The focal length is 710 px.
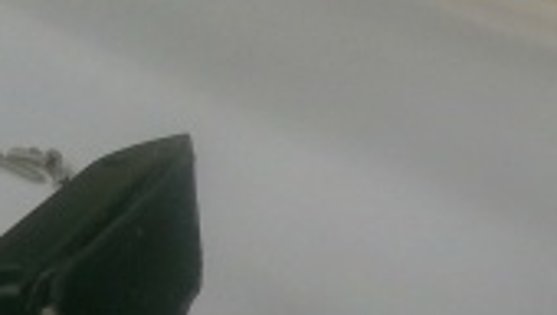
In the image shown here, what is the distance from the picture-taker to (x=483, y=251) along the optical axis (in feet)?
0.626

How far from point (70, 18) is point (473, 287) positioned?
0.636 feet

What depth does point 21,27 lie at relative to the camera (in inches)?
11.62

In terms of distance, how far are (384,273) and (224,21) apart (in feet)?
0.439

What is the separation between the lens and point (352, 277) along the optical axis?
0.628 feet

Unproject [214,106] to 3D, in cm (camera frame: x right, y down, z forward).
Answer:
(-2.0, -1.7, 24.8)

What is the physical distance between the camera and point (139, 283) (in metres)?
0.082

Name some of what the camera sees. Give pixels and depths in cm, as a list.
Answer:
- screws [21,159]: 24.1 cm

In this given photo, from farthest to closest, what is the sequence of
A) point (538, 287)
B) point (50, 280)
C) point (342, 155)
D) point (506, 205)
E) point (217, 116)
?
1. point (217, 116)
2. point (342, 155)
3. point (506, 205)
4. point (538, 287)
5. point (50, 280)

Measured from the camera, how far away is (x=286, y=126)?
0.237 meters

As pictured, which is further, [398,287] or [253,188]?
[253,188]

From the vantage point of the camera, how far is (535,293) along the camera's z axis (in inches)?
7.04

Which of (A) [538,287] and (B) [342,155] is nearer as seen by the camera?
(A) [538,287]

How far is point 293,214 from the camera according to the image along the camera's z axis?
21.0 cm

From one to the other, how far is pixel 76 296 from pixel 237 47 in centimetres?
20.6

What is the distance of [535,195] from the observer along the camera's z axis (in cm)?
20.1

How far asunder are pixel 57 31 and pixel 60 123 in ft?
0.180

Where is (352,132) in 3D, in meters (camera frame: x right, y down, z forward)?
(0.024, -0.008, 0.230)
